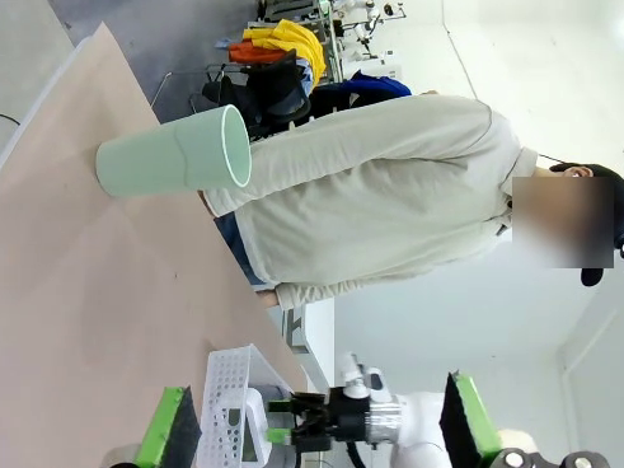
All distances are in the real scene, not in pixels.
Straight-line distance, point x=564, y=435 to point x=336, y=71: 11 feet.
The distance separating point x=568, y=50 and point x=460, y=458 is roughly 18 feet.
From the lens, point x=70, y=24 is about 5 feet away.
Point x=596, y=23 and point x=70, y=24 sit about 18 feet from each other.
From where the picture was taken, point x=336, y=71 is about 11 feet away.
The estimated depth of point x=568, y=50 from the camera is 14 feet.
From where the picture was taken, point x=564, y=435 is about 10 feet away.
